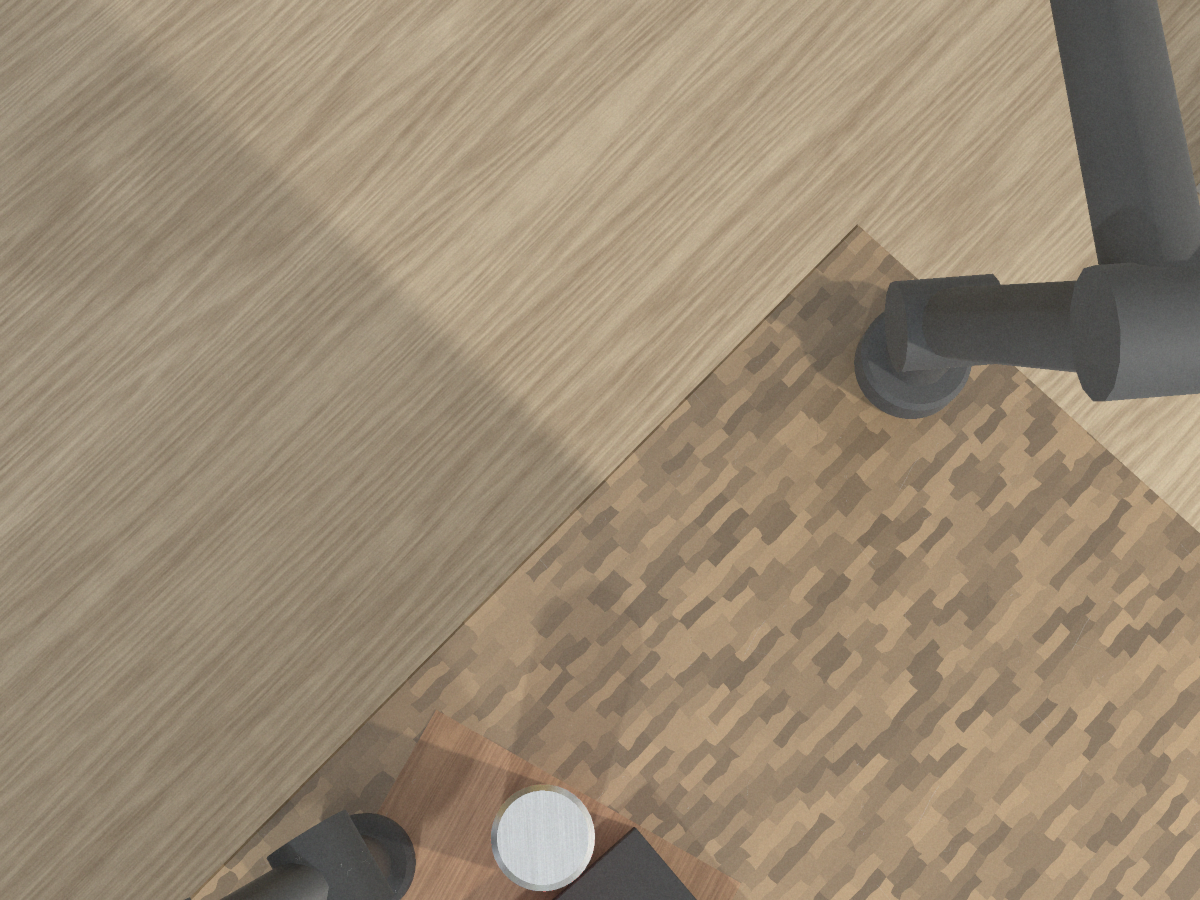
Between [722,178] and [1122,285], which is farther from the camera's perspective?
[722,178]

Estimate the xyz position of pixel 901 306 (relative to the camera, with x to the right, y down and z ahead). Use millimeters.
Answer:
(203, -97, 1072)

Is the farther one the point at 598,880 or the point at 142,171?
the point at 142,171

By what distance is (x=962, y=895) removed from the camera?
112.4cm

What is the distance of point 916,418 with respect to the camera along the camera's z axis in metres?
1.19

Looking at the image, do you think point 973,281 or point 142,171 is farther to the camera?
point 142,171

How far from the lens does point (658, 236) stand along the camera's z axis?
2088mm

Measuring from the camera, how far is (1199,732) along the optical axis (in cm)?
115.4

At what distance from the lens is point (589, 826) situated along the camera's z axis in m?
1.01

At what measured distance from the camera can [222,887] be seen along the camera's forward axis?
1108mm

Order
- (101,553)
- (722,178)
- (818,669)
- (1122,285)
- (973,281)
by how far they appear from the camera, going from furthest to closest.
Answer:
(722,178), (101,553), (818,669), (973,281), (1122,285)

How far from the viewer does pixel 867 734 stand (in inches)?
45.11

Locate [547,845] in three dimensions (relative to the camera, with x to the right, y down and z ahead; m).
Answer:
(-0.033, 0.249, 1.002)

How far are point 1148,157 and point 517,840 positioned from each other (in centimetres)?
55.8

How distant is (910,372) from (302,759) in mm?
1070

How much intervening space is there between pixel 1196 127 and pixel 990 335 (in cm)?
141.3

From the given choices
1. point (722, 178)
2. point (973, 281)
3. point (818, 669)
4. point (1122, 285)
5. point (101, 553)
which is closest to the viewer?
point (1122, 285)

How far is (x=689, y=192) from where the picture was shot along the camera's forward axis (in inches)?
82.79

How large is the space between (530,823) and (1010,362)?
0.41m

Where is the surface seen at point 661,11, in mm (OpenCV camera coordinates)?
(83, -595, 2158)

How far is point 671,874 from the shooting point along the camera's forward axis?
1.09 metres

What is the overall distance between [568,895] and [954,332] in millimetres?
458

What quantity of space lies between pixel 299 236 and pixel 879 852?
1247 millimetres
